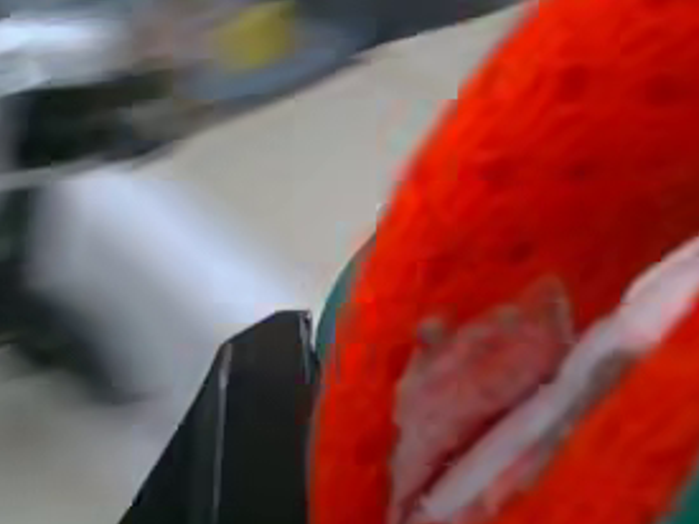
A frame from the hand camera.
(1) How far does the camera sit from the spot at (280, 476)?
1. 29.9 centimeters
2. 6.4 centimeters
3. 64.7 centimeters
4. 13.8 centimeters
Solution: 2. 6.4 centimeters
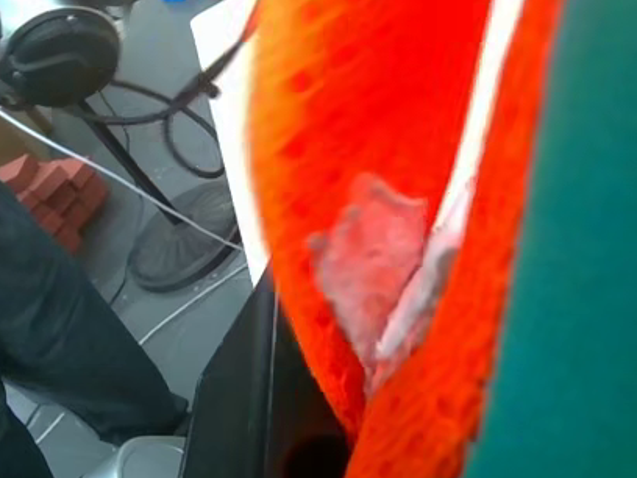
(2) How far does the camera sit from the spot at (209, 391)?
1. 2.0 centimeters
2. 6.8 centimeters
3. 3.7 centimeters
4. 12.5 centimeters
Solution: 2. 6.8 centimeters
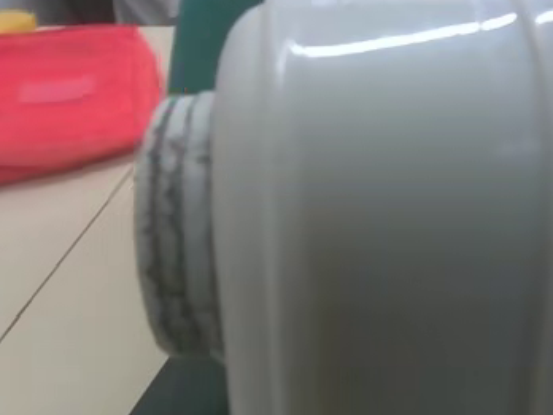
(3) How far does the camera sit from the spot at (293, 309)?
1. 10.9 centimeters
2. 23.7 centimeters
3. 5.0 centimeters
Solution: 3. 5.0 centimeters
